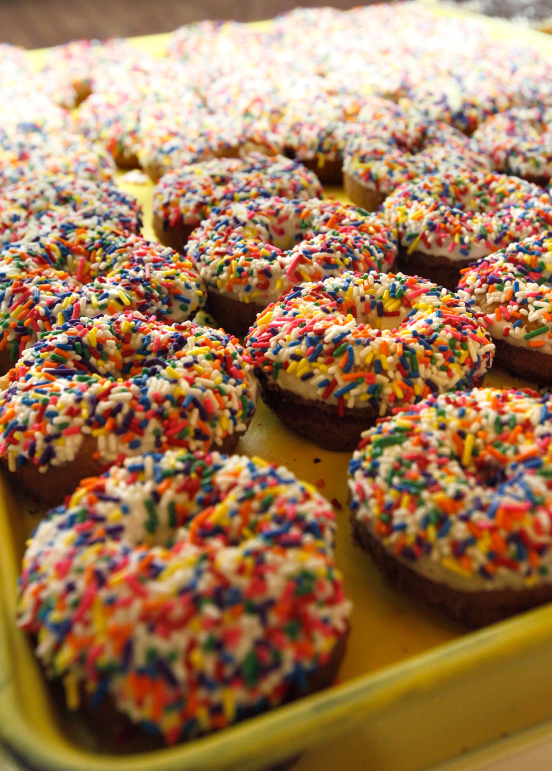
- Nearer to camera: the sprinkled doughnut at column 186, row 591, or pixel column 194, row 415?
= sprinkled doughnut at column 186, row 591
- Let me know the depth of pixel column 84, row 435. Report lengths in cm. Leave out the unit.
= 33.7
- Camera distance of pixel column 71, row 392? Report lengths in cm. Leave out the unit.
= 34.5
- In this picture, how far from the camera is pixel column 226, row 392? Report lengths in cm. Leave out the unit.
= 35.4
